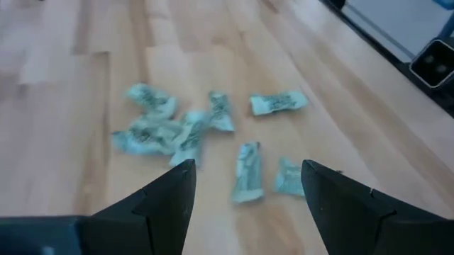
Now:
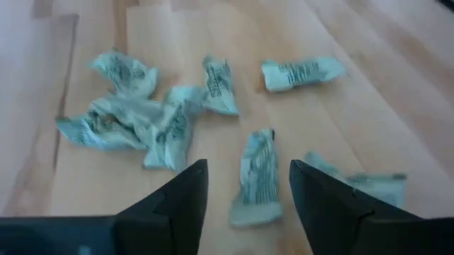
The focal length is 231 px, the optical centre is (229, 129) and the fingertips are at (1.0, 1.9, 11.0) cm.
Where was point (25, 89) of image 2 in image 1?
[77, 109]
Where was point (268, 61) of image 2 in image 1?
[255, 94]
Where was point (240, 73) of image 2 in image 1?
[234, 102]
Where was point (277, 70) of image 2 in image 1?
[261, 100]
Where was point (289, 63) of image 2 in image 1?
[270, 96]
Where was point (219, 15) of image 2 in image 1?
[218, 56]
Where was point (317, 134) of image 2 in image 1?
[288, 145]
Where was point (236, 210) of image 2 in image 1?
[234, 193]
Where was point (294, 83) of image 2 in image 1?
[273, 109]
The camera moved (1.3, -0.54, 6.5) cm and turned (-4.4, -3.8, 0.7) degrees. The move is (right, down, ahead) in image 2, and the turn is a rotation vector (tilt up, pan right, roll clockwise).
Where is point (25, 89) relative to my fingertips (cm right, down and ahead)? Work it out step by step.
Same point in image 1: (77, 109)
Lens distortion: small
Corrected for the turn = (77, 109) rotated by (4.4, 3.8, -0.7) degrees = (96, 94)
Disparity in x = 96 − 25 = 71 px
Pixels from centre = 96 − 229 = -133 px
Depth = (focal length × move right − pixels from centre × move ahead) ÷ disparity = (231 × 1.3 − (-133) × 6.5) ÷ 71 = (300.3 − (-864.5)) ÷ 71 = 1164.8 ÷ 71 = 16.4 cm
Right of the camera ≈ -14.7 cm
Down from the camera ≈ -2.9 cm
Offset = (right, down, depth) − fingertips = (-14.7, -2.9, 16.4) − (1.0, 1.9, 11.0) = (-15.7, -4.8, 5.4) cm
Would the fingertips close on that exact spot? no
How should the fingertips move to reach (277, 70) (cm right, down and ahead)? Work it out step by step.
Same point in image 1: (261, 100)
Lens distortion: small
Corrected for the turn = (261, 100) rotated by (4.4, 3.8, -0.7) degrees = (277, 81)
Disparity in y = 81 − 70 = 11 px
Pixels from centre = 81 − 129 = -48 px
Depth = (focal length × move down − pixels from centre × move ahead) ÷ disparity = (231 × (-0.54) − (-48) × 6.5) ÷ 11 = (-124.74 − (-312)) ÷ 11 = 187.26 ÷ 11 = 17.0 cm
Right of the camera = (x − centre x) × depth ÷ focal length = (277 − 229) × 17.0 ÷ 231 = 3.5 cm
Down from the camera = (y − centre y) × depth ÷ focal length = (70 − 129) × 17.0 ÷ 231 = -4.3 cm
Offset = (right, down, depth) − fingertips = (3.5, -4.3, 17.0) − (1.0, 1.9, 11.0) = (2.5, -6.2, 6.0) cm
Would the fingertips close on that exact spot? no
